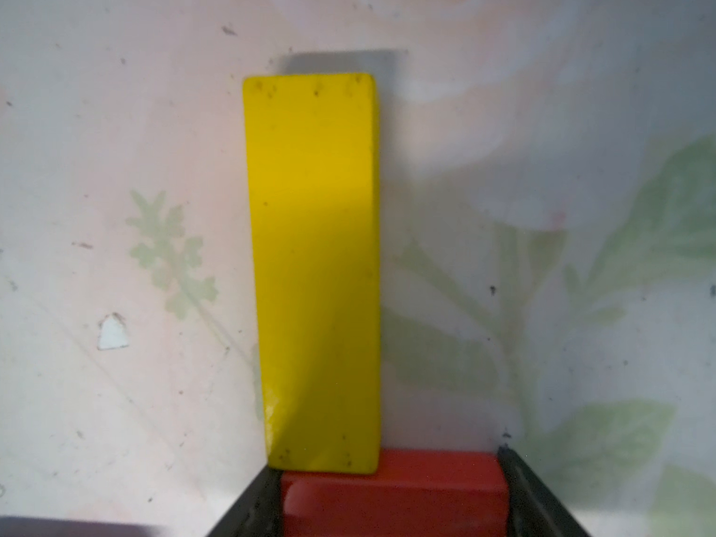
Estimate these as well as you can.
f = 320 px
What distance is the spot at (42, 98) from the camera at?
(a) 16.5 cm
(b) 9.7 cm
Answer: (b)
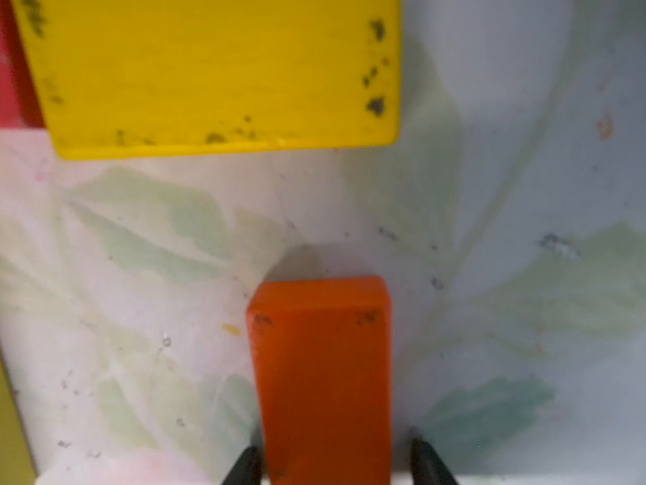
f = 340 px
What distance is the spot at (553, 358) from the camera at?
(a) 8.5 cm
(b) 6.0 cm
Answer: (a)
